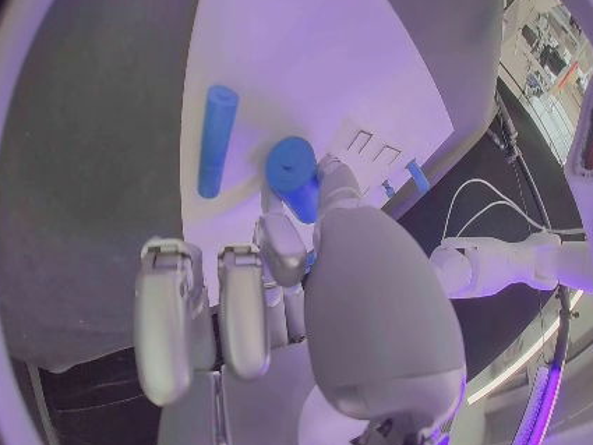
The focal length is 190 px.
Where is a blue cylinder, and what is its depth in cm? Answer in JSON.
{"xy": [221, 101], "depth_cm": 6.4}
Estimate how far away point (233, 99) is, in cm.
6.9
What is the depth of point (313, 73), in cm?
8.8
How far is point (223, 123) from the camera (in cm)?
6.9
